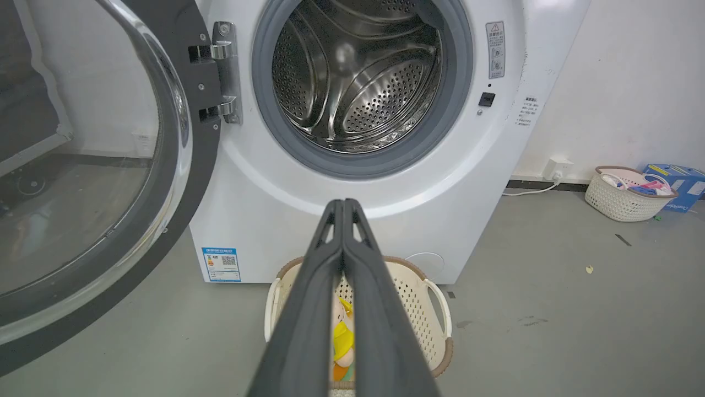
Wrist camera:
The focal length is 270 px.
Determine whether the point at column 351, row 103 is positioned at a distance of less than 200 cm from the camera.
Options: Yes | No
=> Yes
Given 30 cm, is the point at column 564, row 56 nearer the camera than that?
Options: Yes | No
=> No
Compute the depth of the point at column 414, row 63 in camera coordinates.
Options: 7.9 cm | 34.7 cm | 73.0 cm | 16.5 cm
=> 73.0 cm
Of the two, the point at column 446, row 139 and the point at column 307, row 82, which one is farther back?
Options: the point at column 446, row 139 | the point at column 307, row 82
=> the point at column 307, row 82
